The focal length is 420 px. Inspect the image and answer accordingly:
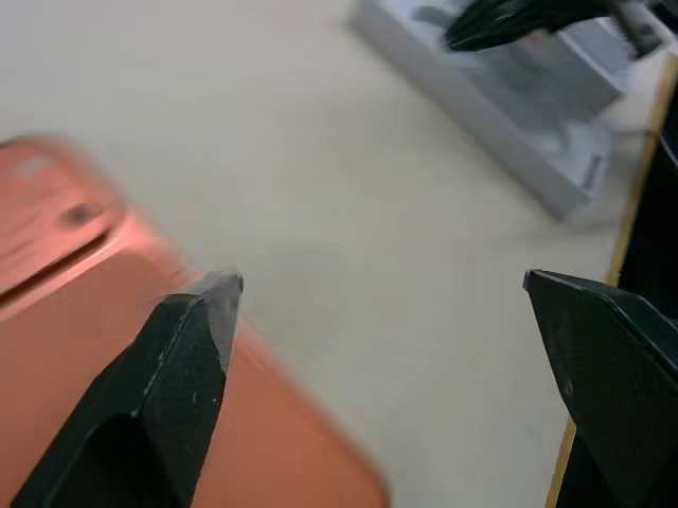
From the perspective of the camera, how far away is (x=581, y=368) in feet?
0.26

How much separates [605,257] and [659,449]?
7.97 inches

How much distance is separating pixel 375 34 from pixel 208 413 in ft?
0.73

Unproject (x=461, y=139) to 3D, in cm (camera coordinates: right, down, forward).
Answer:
(6.7, -6.4, 22.7)

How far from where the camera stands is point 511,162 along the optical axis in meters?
0.24

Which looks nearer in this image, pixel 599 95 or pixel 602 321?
pixel 602 321

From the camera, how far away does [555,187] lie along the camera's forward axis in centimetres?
23.8

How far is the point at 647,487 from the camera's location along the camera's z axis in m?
0.06

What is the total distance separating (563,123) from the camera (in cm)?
26.7

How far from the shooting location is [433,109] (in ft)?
0.74

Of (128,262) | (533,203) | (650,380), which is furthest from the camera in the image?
(533,203)

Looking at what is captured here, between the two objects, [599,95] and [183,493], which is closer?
[183,493]

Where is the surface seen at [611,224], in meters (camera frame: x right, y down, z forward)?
(0.164, -0.019, 0.249)

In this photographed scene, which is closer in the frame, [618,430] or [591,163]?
[618,430]

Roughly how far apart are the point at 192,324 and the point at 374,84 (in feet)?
0.60

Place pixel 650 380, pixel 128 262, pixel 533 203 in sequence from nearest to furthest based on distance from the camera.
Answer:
pixel 650 380 < pixel 128 262 < pixel 533 203

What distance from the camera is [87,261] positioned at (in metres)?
0.11

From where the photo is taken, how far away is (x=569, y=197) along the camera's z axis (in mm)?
239

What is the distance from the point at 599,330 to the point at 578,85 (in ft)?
0.94

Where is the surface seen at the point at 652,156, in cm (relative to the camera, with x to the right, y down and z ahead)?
(23.7, -7.6, 31.4)

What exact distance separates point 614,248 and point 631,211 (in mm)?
45

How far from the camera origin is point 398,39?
0.23 metres

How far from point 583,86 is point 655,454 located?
305 mm
